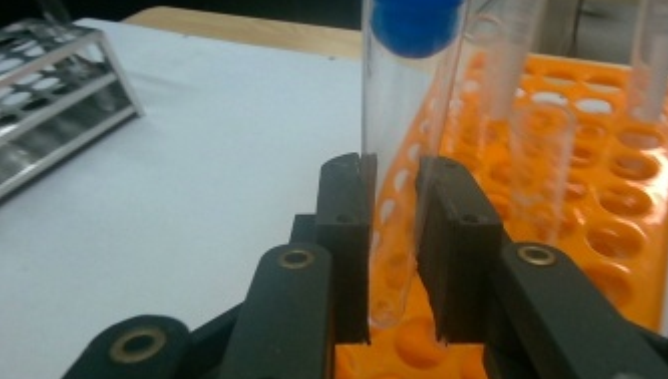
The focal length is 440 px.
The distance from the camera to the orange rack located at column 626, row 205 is 16.7 cm.
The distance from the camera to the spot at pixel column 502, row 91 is 21.0 cm.
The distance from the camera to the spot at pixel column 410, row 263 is 9.5 cm.
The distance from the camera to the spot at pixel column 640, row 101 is 19.8 cm.
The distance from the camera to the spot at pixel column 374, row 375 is 13.3 cm.
